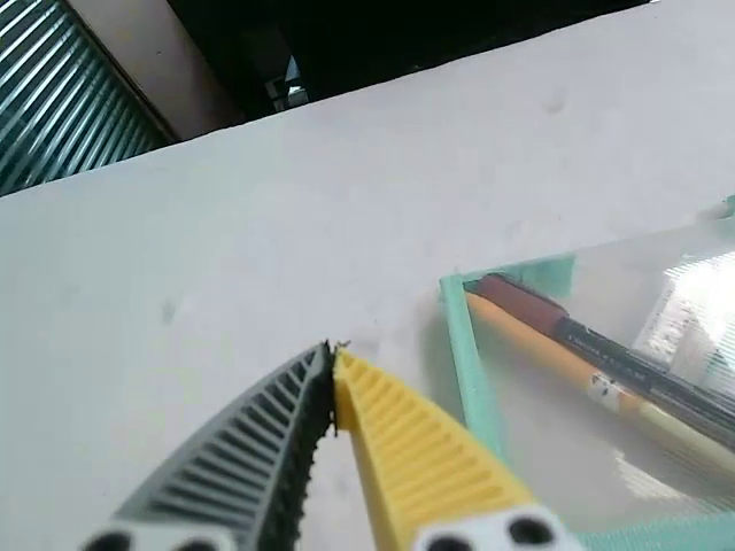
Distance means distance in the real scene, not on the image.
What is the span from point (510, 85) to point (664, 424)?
10.77 inches

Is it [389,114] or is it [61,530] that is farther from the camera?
[389,114]

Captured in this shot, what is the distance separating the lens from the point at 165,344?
302mm

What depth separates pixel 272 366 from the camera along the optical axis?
26.8cm

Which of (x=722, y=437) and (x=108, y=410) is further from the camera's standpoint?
(x=108, y=410)

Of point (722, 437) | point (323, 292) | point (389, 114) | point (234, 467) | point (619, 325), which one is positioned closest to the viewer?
point (234, 467)

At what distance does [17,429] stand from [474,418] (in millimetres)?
250

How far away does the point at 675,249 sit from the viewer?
24.9 centimetres

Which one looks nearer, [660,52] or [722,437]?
[722,437]

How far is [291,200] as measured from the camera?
1.213 ft

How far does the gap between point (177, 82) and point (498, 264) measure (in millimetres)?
1275

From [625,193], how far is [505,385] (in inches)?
5.34

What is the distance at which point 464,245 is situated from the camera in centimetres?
29.0

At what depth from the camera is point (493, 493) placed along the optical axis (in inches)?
3.47

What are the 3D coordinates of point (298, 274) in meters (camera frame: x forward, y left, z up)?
(0.313, 0.043, 0.000)

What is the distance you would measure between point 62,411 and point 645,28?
18.29 inches

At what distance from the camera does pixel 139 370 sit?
29.4 centimetres

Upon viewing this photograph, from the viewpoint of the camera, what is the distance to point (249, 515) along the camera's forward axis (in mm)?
83

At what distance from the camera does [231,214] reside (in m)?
0.38

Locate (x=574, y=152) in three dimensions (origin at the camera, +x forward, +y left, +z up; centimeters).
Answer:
(31.8, -12.6, 7.5)

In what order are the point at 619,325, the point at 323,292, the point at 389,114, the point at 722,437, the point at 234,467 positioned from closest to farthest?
the point at 234,467 → the point at 722,437 → the point at 619,325 → the point at 323,292 → the point at 389,114

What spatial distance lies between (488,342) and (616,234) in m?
0.09

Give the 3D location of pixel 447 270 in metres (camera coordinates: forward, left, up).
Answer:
(0.281, -0.043, 0.003)
